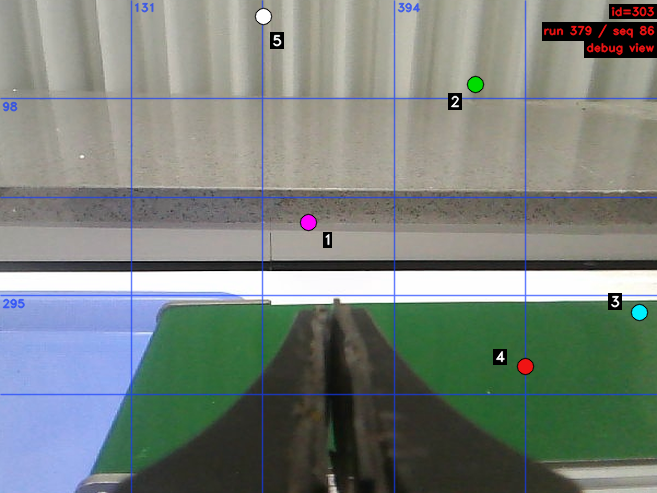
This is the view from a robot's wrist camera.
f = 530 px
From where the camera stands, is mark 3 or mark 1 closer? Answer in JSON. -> {"result": "mark 3"}
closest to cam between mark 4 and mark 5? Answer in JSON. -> {"result": "mark 4"}
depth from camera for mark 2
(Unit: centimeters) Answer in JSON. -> {"result_cm": 107.5}
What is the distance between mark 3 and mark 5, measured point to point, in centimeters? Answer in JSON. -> {"result_cm": 89.9}
